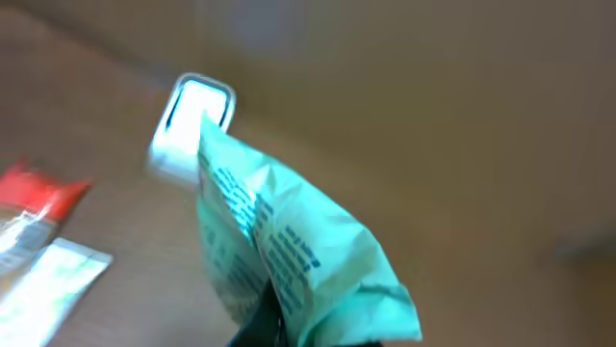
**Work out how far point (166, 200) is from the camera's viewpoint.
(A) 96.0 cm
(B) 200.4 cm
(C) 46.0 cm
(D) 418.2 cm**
C

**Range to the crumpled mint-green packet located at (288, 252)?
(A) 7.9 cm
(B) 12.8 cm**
A

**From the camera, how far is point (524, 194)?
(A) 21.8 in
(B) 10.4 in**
A

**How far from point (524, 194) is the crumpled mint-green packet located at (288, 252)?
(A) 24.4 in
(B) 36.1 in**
A

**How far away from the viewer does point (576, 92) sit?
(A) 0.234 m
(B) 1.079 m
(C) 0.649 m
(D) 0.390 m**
D

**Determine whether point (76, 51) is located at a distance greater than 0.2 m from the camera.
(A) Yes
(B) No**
A

